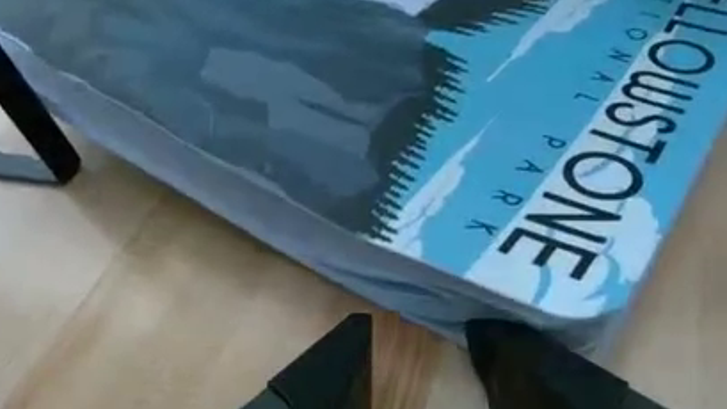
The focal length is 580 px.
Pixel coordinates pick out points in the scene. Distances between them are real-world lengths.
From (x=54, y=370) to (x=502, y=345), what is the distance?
0.299ft

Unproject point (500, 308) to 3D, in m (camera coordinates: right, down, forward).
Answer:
(0.023, 0.017, 0.094)

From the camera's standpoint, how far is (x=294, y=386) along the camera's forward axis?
7.3cm

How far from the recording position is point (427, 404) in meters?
0.096

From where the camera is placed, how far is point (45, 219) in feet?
0.502

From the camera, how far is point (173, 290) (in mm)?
126

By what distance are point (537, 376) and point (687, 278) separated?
0.037 m

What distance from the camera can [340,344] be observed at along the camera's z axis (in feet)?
0.291

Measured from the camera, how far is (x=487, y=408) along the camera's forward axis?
94 millimetres

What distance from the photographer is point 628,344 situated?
0.091m

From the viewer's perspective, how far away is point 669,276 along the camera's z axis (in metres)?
0.097

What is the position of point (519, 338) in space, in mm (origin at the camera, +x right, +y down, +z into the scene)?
(25, 22, 90)

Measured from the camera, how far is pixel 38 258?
0.476 ft

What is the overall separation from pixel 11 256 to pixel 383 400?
0.108m

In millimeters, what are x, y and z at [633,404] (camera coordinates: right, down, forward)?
(33, 24, 68)

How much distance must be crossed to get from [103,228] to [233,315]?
0.162ft
